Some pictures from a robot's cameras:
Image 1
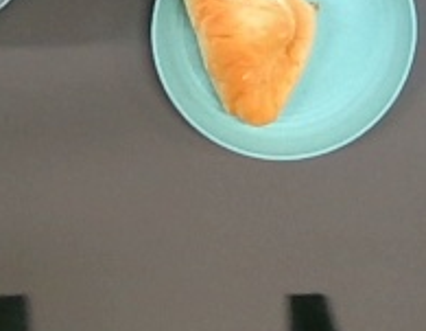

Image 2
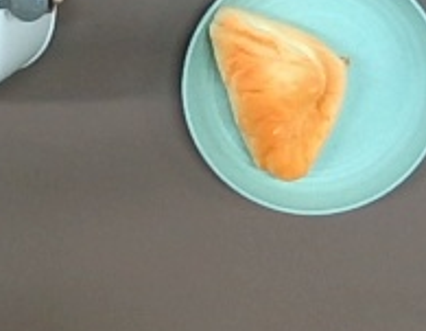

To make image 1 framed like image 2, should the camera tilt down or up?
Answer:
up
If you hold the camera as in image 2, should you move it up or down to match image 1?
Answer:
down
